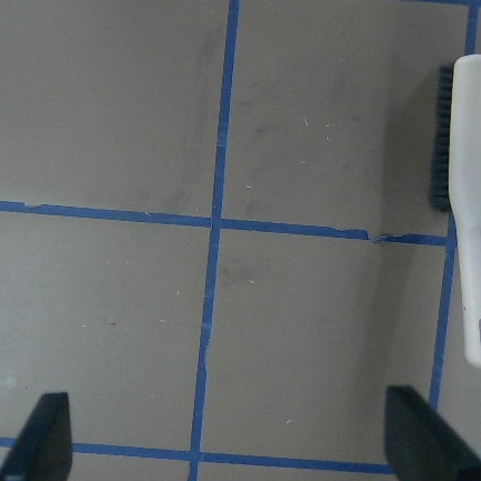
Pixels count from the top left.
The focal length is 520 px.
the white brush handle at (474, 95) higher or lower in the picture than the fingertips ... higher
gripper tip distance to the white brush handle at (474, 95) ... 417 mm
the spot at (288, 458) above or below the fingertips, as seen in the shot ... below
